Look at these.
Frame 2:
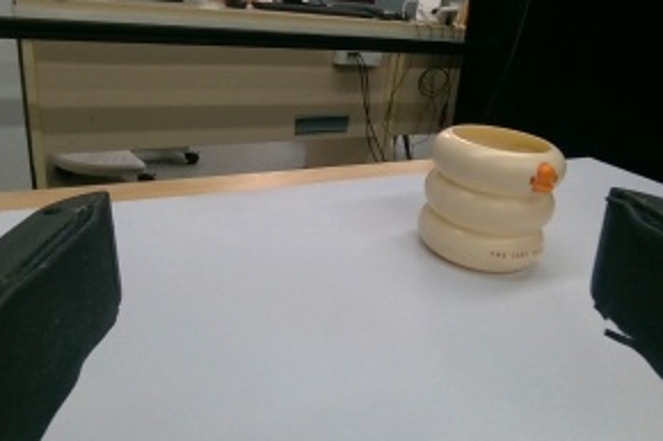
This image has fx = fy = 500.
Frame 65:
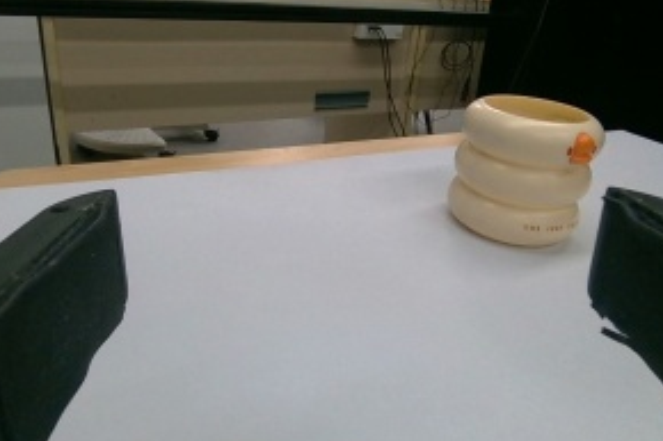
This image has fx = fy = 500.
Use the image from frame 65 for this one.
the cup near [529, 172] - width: 0.10 m
